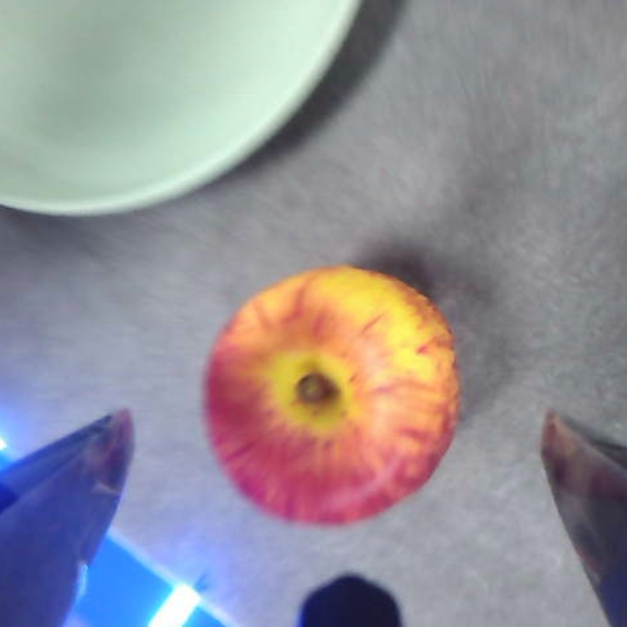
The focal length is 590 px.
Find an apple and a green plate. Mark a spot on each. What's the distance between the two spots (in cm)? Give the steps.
Apple: at (332, 378), depth ~ 14.4 cm
Green plate: at (62, 105), depth ~ 22.2 cm
Offset across the image ~ 13.9 cm
Depth offset = 22.2 - 14.4 = 7.8 cm
Total distance = sqrt(offset across the image**2 + depth offset**2) = sqrt(13.9**2 + 7.8**2) = 15.9 cm
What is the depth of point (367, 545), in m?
0.21
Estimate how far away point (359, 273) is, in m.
0.15
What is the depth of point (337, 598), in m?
0.21
